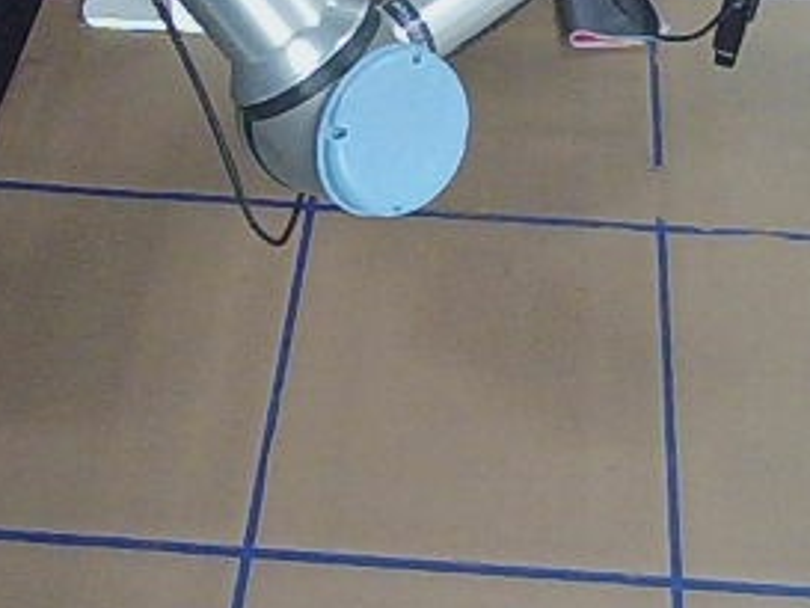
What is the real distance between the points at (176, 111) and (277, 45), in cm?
67.5
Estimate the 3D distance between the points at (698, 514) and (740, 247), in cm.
32.3
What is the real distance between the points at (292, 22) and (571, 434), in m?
0.56
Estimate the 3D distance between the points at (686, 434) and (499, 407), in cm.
18.8
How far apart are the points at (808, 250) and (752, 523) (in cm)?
33.6
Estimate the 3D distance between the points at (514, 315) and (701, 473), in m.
0.25
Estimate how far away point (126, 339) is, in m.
1.16
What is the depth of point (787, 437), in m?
1.09
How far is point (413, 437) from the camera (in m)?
1.09
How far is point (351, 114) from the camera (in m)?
0.69
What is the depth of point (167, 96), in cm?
135.3
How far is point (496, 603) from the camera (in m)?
1.00
